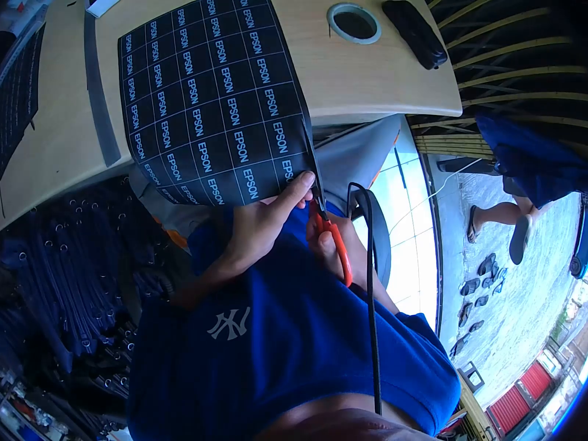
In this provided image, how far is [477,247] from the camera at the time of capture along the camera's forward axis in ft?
4.079

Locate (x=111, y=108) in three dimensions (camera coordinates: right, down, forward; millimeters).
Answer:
(-228, -146, 189)

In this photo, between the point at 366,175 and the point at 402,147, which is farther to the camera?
the point at 402,147

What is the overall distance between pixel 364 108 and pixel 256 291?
242 millimetres

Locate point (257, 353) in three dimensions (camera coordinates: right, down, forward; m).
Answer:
(-0.030, 0.116, 0.171)

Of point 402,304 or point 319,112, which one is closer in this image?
point 319,112

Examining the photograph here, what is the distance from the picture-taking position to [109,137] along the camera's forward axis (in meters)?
0.200

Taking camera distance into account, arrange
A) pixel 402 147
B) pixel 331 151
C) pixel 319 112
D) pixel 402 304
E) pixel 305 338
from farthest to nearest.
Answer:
pixel 402 304
pixel 402 147
pixel 331 151
pixel 319 112
pixel 305 338

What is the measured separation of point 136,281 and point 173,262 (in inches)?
7.78

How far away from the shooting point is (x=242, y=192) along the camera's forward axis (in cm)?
22.8

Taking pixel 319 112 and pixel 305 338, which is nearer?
pixel 305 338

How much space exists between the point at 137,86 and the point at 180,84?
0.208 ft

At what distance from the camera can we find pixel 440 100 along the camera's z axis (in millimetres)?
220

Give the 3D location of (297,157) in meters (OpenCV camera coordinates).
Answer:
(0.004, -0.063, 0.222)

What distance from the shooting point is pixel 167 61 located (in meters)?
0.184

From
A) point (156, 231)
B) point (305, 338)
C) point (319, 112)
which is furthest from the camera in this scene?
point (156, 231)

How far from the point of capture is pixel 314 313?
232mm

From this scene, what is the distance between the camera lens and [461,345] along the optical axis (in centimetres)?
153.0

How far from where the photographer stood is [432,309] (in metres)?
1.292

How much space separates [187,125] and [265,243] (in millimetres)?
154

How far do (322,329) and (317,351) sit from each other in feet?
0.096

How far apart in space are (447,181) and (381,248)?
93.9 centimetres

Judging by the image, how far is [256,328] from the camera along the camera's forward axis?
0.197 m
